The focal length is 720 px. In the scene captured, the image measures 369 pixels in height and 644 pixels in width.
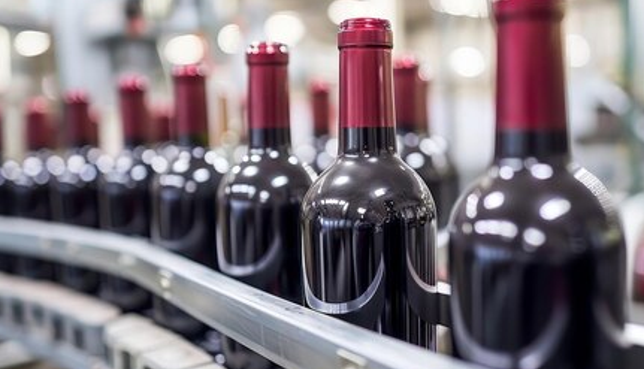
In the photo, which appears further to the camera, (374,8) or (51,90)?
(374,8)

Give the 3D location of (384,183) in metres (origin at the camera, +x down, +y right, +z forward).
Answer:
(0.00, 0.05, 0.52)

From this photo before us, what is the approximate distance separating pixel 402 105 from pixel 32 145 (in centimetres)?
73

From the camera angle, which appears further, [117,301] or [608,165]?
[608,165]

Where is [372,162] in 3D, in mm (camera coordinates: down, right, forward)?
(-17, 38, 539)

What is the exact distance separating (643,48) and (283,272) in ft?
6.17

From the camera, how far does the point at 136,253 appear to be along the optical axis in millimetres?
788

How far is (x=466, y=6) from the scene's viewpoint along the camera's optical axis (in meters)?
3.42

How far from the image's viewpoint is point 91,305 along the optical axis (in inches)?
41.7

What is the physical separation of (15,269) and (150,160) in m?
0.48

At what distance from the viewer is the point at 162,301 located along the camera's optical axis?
0.85m

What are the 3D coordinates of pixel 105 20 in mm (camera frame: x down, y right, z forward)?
(-404, -532, 1815)

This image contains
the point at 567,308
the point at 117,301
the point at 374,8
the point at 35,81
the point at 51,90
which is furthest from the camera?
the point at 374,8

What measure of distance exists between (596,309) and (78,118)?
997mm

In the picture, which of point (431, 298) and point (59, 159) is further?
point (59, 159)

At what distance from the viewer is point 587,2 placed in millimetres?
9854

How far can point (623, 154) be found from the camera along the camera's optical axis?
267cm

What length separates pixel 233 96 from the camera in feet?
6.65

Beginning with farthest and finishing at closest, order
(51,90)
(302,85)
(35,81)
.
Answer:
(302,85)
(35,81)
(51,90)

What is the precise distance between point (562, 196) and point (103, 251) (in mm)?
650

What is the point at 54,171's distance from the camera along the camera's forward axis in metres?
1.22

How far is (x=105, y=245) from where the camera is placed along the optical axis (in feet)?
2.90

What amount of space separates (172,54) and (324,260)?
5.80ft
